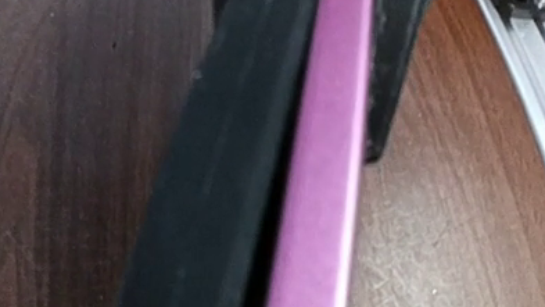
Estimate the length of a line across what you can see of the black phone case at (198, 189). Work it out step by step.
Real span: about 1.2 cm
Endpoints: (157, 182), (274, 202)
Span in pixels = sqrt((274 - 157)^2 + (202 - 182)^2) = 119 px
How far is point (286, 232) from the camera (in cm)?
4.5
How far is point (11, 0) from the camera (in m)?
0.251
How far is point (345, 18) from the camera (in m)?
0.057
